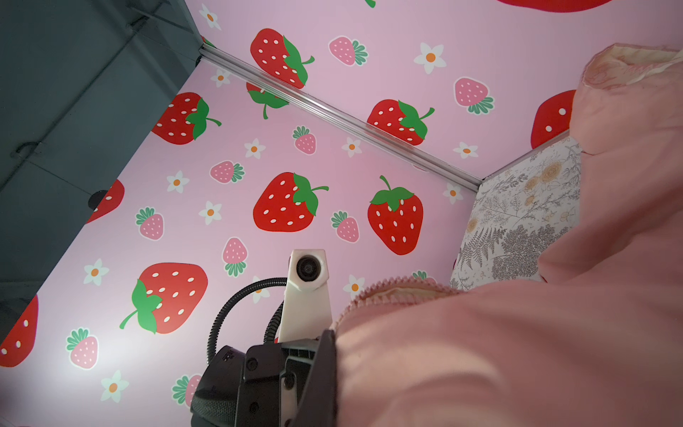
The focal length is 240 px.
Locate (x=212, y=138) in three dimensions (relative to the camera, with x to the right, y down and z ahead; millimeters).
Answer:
(-391, -205, 749)

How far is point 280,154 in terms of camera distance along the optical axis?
75.1 cm

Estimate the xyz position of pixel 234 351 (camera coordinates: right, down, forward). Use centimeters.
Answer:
(-8.6, 11.2, 20.0)

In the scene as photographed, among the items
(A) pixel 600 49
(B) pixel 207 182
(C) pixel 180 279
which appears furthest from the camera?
(B) pixel 207 182

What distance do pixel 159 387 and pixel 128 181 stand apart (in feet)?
1.732

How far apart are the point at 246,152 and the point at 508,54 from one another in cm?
67.3

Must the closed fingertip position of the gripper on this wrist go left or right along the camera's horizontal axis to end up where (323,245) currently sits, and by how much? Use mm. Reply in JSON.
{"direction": "left", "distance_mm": 40}

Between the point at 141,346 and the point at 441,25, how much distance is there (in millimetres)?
950

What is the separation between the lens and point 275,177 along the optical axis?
733mm

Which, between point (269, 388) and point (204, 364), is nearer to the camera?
point (269, 388)

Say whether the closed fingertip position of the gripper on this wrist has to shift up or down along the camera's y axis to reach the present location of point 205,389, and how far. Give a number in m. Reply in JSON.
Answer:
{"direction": "down", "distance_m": 0.071}

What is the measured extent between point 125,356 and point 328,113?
0.825 metres

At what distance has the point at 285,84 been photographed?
2.546 ft

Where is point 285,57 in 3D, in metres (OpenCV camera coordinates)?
(-0.148, -0.402, 0.682)

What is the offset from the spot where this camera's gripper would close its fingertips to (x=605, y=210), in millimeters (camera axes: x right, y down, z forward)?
(298, -49, 170)

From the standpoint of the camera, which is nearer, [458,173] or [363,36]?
[363,36]

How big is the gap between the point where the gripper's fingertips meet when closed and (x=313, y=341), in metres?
0.049

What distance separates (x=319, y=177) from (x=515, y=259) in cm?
51.8

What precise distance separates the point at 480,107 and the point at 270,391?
24.22 inches

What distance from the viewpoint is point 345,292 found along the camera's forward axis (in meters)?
0.667

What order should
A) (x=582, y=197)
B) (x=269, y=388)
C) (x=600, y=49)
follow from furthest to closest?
(x=600, y=49) → (x=582, y=197) → (x=269, y=388)

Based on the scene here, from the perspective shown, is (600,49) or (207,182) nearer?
(600,49)

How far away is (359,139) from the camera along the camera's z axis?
0.779 metres

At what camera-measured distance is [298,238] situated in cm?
69.4

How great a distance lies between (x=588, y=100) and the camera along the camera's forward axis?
0.302 meters

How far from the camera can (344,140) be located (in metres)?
0.775

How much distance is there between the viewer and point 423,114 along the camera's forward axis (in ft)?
2.042
